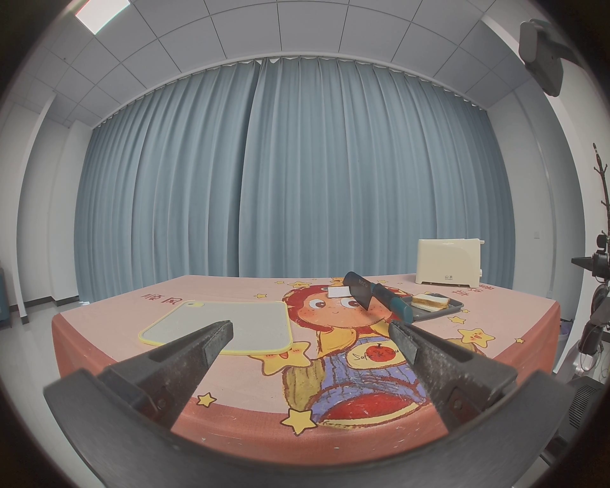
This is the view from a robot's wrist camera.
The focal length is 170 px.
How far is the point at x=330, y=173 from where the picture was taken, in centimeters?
Its depth is about 118.8cm.
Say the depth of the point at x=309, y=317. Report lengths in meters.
0.322m.
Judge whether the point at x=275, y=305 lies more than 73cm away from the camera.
No
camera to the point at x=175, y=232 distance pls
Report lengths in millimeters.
1184mm or so.
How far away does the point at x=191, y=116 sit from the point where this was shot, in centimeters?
113.9cm, roughly.
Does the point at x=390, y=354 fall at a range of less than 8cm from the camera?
No
